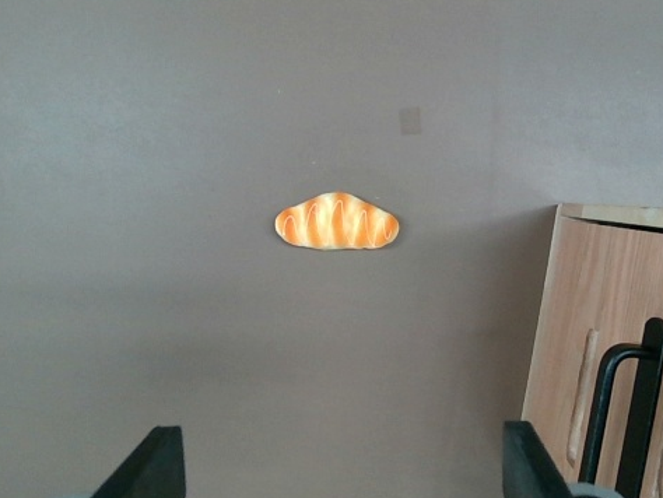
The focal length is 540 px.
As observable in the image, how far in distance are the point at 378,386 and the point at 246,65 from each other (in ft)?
1.312

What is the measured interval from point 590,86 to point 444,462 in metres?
0.467

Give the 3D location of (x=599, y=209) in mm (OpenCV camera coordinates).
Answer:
(244, -36, 473)

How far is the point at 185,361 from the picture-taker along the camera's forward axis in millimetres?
660

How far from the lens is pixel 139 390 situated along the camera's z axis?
670 mm

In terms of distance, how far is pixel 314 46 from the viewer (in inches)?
24.02

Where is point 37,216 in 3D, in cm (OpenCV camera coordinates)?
(-34.2, -3.9, 66.4)

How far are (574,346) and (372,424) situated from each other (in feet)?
0.848

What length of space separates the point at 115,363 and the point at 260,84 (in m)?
0.369

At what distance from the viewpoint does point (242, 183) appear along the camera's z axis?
633 millimetres

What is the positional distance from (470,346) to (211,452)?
13.09 inches

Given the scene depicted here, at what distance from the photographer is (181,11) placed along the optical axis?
0.623 meters

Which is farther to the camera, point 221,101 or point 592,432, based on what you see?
point 221,101

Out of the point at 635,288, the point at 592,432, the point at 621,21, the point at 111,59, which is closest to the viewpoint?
the point at 592,432

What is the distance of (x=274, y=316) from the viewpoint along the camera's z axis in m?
0.643

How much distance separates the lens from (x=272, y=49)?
0.616 meters

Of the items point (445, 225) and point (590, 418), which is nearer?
point (590, 418)

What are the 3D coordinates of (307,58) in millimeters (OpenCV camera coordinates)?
(-27, -216, 612)

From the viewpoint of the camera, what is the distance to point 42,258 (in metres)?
0.668

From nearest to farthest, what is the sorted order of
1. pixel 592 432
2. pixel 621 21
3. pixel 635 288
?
pixel 592 432, pixel 635 288, pixel 621 21

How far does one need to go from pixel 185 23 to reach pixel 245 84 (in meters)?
0.097

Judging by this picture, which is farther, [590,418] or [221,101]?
[221,101]

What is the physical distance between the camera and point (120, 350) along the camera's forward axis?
2.190ft
